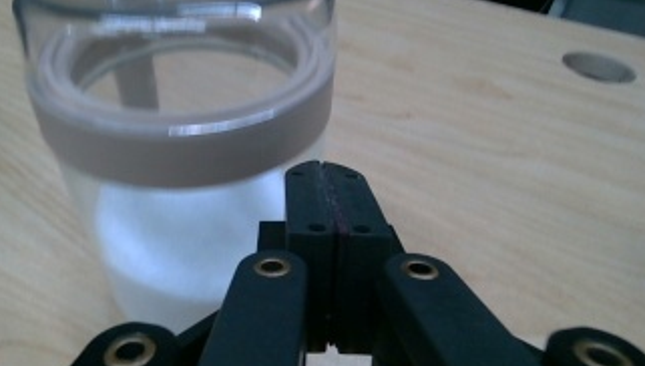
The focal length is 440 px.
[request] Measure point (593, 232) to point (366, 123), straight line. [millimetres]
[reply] Around 124 mm
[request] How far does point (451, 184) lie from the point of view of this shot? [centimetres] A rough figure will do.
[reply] Around 23 cm
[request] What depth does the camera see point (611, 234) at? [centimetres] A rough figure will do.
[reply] Around 21 cm
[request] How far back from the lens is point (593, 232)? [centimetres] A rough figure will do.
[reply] Around 21 cm
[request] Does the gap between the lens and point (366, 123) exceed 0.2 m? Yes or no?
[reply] Yes
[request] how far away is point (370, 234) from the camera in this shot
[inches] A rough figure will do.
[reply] Around 3 in
